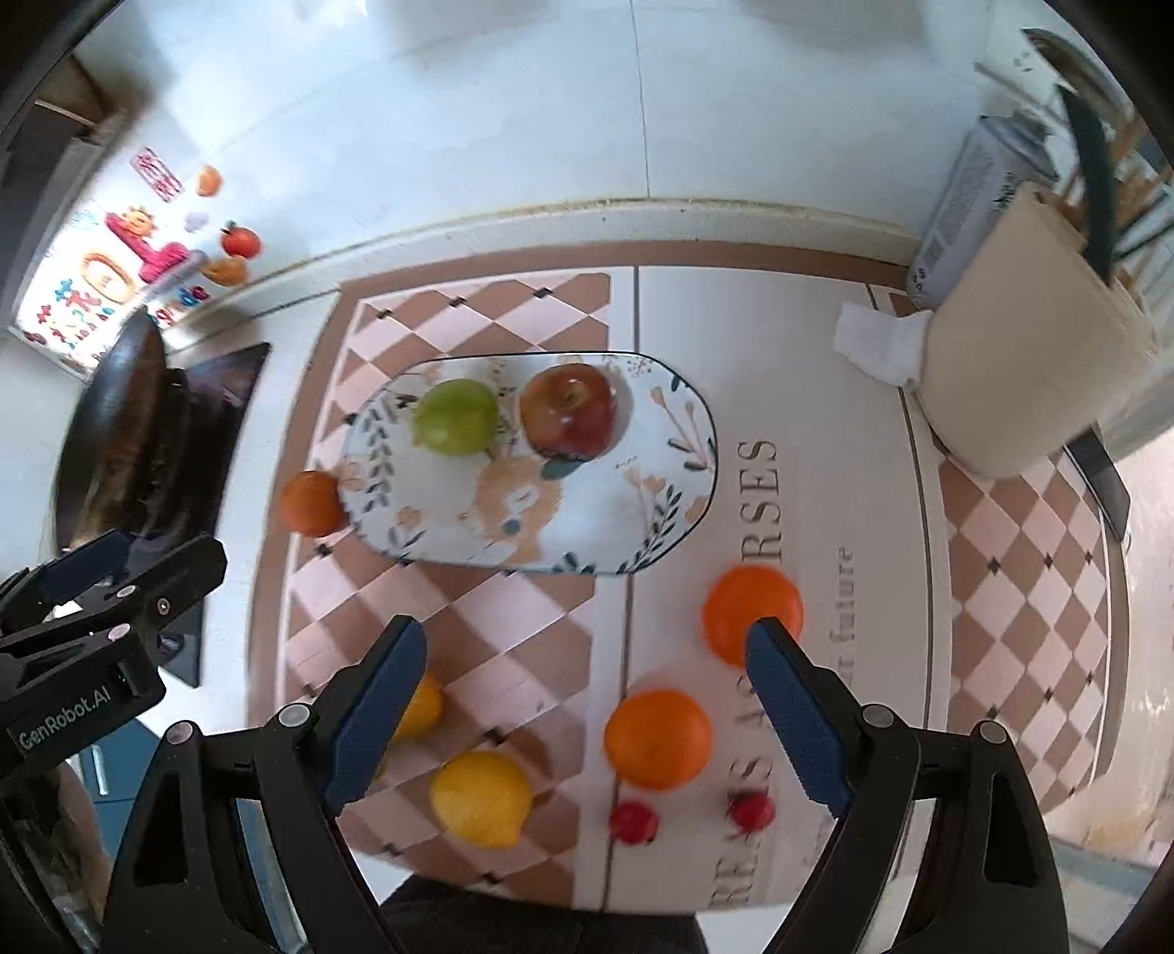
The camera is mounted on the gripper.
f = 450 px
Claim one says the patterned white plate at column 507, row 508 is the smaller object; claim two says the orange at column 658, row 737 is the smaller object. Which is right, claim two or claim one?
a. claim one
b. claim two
b
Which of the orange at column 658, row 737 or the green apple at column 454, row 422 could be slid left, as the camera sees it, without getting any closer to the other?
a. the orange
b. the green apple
b
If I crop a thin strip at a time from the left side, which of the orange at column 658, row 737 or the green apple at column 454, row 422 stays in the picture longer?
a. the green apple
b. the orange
b
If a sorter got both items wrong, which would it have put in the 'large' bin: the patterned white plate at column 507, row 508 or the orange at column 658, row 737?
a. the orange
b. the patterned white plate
a
